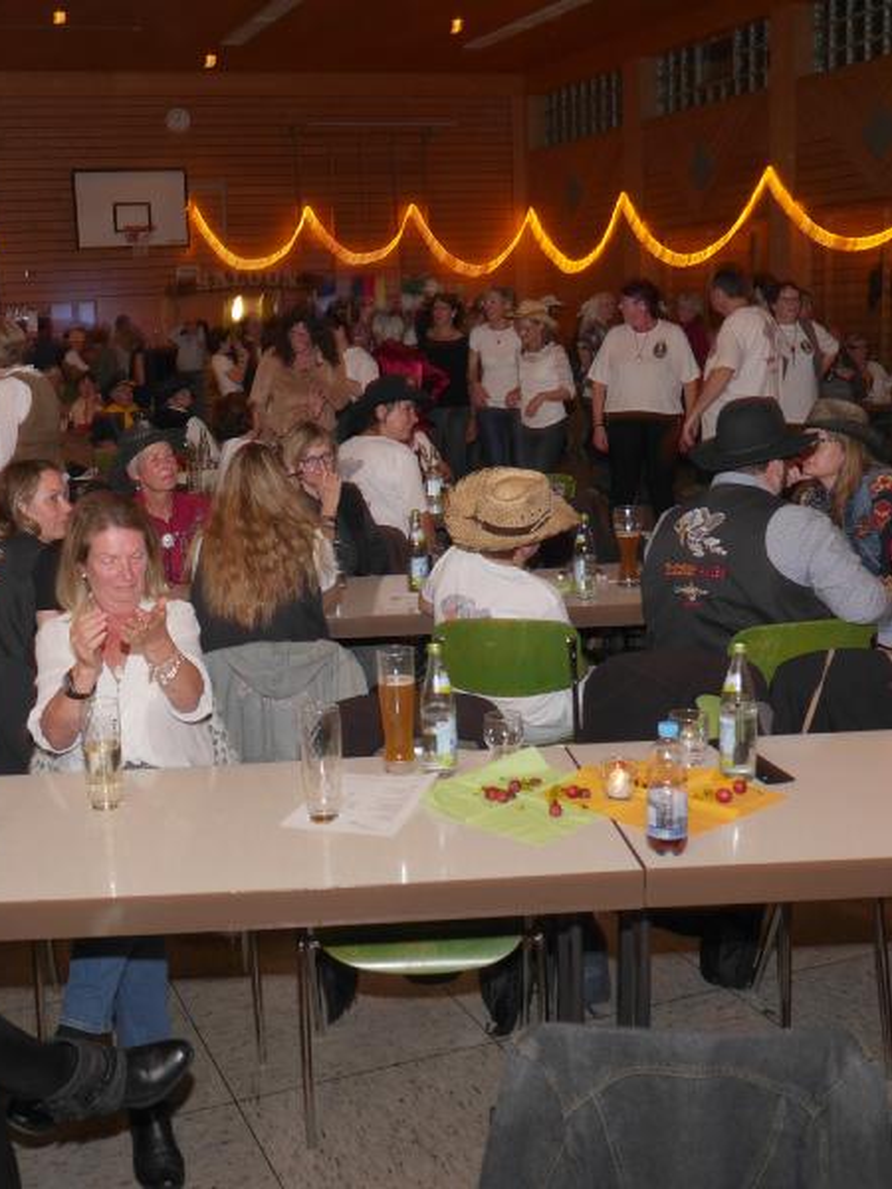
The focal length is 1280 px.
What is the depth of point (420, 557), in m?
4.099
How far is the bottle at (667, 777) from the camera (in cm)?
209.0
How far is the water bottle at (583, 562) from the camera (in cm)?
397.0
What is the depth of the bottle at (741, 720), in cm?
240.0
